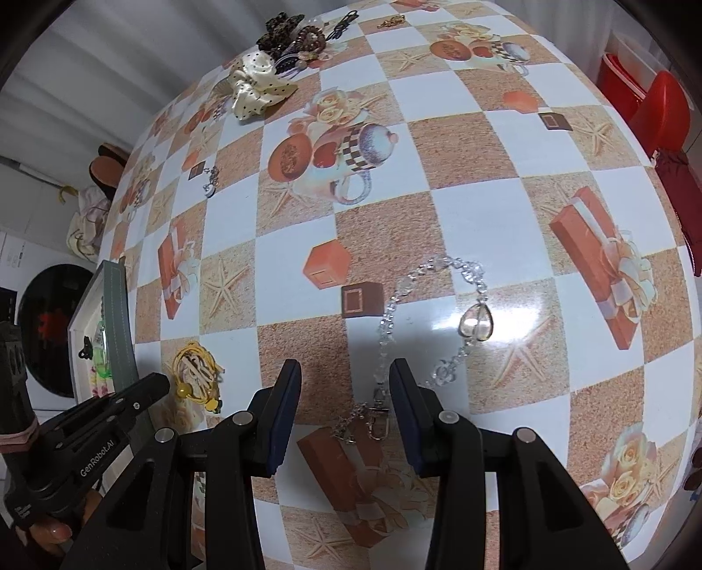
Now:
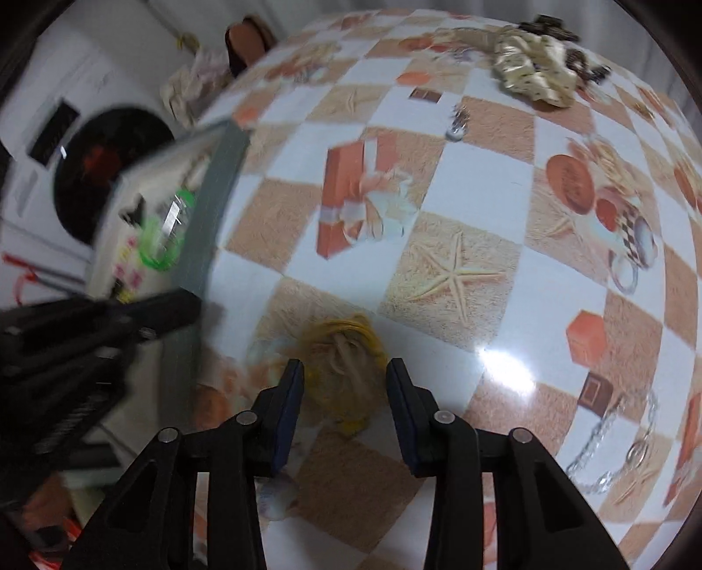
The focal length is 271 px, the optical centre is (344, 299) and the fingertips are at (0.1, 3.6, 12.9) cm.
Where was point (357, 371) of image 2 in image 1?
[199, 373]
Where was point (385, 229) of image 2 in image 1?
[189, 283]
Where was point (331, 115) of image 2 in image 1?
[155, 222]
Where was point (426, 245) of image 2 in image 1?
[207, 279]
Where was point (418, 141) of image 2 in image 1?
[194, 212]
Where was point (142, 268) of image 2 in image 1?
[105, 381]
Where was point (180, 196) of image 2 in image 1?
[102, 324]
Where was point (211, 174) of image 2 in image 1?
[107, 303]
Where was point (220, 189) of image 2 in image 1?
[118, 308]
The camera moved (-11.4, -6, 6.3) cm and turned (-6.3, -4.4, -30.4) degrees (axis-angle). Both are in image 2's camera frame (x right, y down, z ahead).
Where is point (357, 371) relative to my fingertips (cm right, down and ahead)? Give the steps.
In image 1: (199, 373)
Lens distortion: too large to triangulate
Depth by eye ≈ 13.7 cm
Right of the camera = (x − centre x) × depth ÷ focal length = (357 − 344) × 13.7 ÷ 271 = 0.7 cm
Down from the camera = (y − centre y) × depth ÷ focal length = (371 − 299) × 13.7 ÷ 271 = 3.6 cm
Offset = (right, down, depth) − fingertips = (0.7, 3.6, 13.7) − (0.1, 3.6, 12.9) = (0.6, 0.0, 0.8) cm
Would the fingertips close on that exact spot? maybe
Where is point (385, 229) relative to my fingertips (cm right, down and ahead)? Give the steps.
In image 1: (189, 283)
Lens distortion: too large to triangulate
Depth by eye ≈ 15.3 cm
Right of the camera ≈ 2.4 cm
Down from the camera ≈ -4.1 cm
Offset = (right, down, depth) − fingertips = (2.4, -4.1, 15.3) − (0.1, 3.6, 12.9) = (2.3, -7.7, 2.4) cm
Would the fingertips close on that exact spot? no
